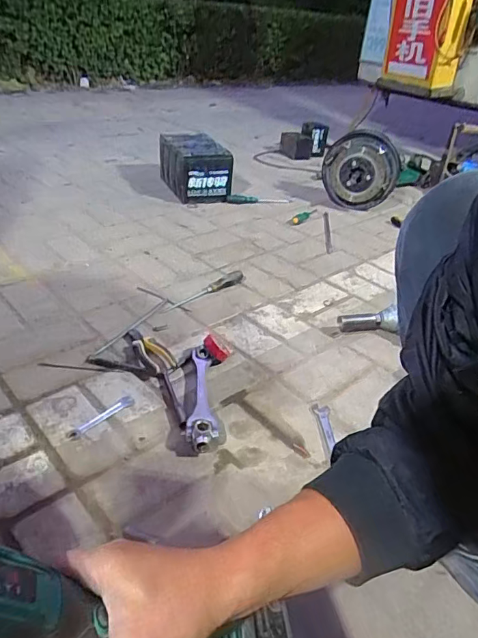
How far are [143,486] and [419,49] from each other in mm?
2109

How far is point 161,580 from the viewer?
284mm

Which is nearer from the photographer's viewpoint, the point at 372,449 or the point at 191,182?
the point at 372,449

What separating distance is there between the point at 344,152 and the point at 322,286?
62.5 cm

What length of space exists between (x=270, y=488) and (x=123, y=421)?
0.250m

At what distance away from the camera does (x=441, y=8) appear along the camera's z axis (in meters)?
1.855

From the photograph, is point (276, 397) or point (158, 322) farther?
point (158, 322)

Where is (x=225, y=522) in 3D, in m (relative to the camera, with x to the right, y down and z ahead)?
(-0.018, 0.264, 0.608)

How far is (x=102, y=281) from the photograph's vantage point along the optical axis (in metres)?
1.095

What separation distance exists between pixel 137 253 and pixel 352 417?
72.5 cm

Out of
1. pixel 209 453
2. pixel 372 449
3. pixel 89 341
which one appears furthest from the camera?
pixel 89 341

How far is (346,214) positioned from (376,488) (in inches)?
53.00

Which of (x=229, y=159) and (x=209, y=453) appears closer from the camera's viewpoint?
(x=209, y=453)

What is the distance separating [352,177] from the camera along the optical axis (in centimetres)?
154.6

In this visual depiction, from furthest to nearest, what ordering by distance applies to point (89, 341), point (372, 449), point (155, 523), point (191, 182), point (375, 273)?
1. point (191, 182)
2. point (375, 273)
3. point (89, 341)
4. point (155, 523)
5. point (372, 449)

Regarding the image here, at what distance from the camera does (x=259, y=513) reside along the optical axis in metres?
0.619

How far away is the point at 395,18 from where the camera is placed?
205.4 cm

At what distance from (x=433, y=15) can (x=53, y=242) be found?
5.717ft

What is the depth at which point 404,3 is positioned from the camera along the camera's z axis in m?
1.995

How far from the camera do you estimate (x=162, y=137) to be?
5.346ft

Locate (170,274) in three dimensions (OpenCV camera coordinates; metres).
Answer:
(-0.169, -0.110, 1.154)

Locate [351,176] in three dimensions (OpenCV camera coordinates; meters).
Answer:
(0.370, -0.468, 1.546)

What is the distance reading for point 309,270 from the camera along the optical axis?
1.234m
